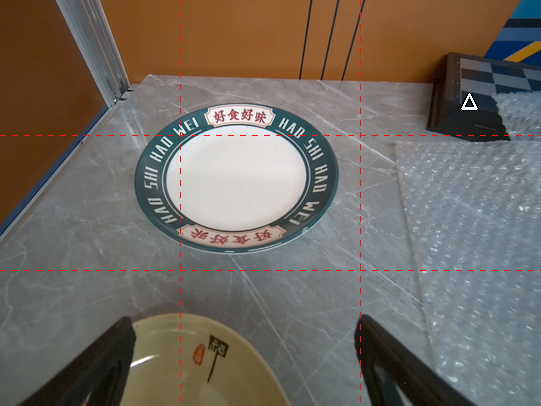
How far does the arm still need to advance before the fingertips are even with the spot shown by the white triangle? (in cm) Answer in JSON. {"estimate_cm": 22.0}
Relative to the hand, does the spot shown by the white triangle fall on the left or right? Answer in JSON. {"estimate": "right"}
